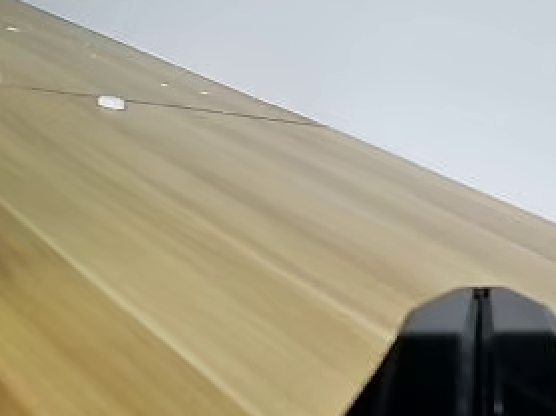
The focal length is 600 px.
Q: Pick the nearer of pixel (385, 271) and pixel (8, 142).
a: pixel (8, 142) b: pixel (385, 271)
A: b: pixel (385, 271)
Q: Can you tell if pixel (88, 188) is closer to the camera than pixel (268, 383)?
a: Yes b: No
A: b: No
Q: Which one is less deep in the scene, pixel (134, 397) or pixel (254, 80)?
a: pixel (134, 397) b: pixel (254, 80)
A: a: pixel (134, 397)
Q: does the camera sit more than 17 cm from pixel (343, 331)
a: No b: Yes
A: b: Yes
